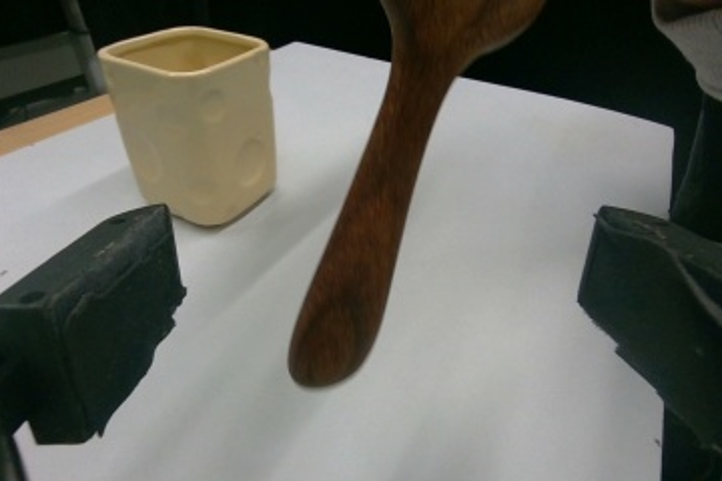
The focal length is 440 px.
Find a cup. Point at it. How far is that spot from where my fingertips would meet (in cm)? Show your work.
Where the fingertips would meet: pixel (388, 248), depth ≈ 11.2 cm
Cup: pixel (215, 149), depth ≈ 26.6 cm
Forward = object depth − fingertip depth = 26.6 − 11.2 = 15.4 cm
Right of the fingertips ≈ -9.2 cm
Down from the fingertips ≈ -5.8 cm
Total distance = √(forward² + right² + down²) = √(15.4² + (-9.2)² + (-5.8)²) = 18.9 cm
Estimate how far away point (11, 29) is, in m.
1.438
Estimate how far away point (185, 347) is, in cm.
23.1
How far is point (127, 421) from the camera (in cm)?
19.9
